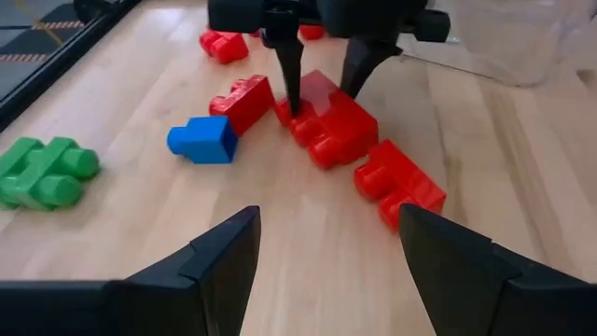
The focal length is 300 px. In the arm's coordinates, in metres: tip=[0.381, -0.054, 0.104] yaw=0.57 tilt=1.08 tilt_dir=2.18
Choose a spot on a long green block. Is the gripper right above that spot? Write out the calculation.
Long green block: pixel (44, 171)
Spot straight below the gripper: (332, 316)
Offset right in the image ≈ -0.243 m
Offset up in the image ≈ 0.117 m
Image right, in the arm's axes = (cos(yaw), sin(yaw)) = (cos(0.57), sin(0.57)) = (0.842, 0.540)
Image up, in the arm's axes = (-sin(yaw), cos(yaw)) = (-0.540, 0.842)
Move = offset right * image right + offset up * image up = -0.243 * (0.842, 0.540) + 0.117 * (-0.540, 0.842) = (-0.268, -0.033) m
Target = tip + move = (0.381, -0.054) + (-0.268, -0.033) = (0.113, -0.087) m
Distance to move = sqrt((-0.268)^2 + (-0.033)^2) = 0.270 m
Lined up (within 0.02 m)? 0.270 >= 0.02, so no
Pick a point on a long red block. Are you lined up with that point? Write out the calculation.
Long red block: pixel (390, 180)
Spot straight below the gripper: (332, 316)
Offset right in the image ≈ 0.048 m
Offset up in the image ≈ 0.083 m
Image right, in the arm's axes = (cos(yaw), sin(yaw)) = (cos(0.57), sin(0.57)) = (0.842, 0.540)
Image up, in the arm's axes = (-sin(yaw), cos(yaw)) = (-0.540, 0.842)
Move = offset right * image right + offset up * image up = 0.048 * (0.842, 0.540) + 0.083 * (-0.540, 0.842) = (-0.004, 0.096) m
Target = tip + move = (0.381, -0.054) + (-0.004, 0.096) = (0.377, 0.042) m
Distance to move = sqrt((-0.004)^2 + 0.096^2) = 0.096 m
Lined up (within 0.02 m)? 0.096 >= 0.02, so no
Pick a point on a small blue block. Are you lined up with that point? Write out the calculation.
Small blue block: pixel (203, 141)
Spot straight below the gripper: (332, 316)
Offset right in the image ≈ -0.101 m
Offset up in the image ≈ 0.135 m
Image right, in the arm's axes = (cos(yaw), sin(yaw)) = (cos(0.57), sin(0.57)) = (0.842, 0.540)
Image up, in the arm's axes = (-sin(yaw), cos(yaw)) = (-0.540, 0.842)
Move = offset right * image right + offset up * image up = -0.101 * (0.842, 0.540) + 0.135 * (-0.540, 0.842) = (-0.158, 0.059) m
Target = tip + move = (0.381, -0.054) + (-0.158, 0.059) = (0.223, 0.005) m
Distance to move = sqrt((-0.158)^2 + 0.059^2) = 0.169 m
Lined up (within 0.02 m)? 0.169 >= 0.02, so no
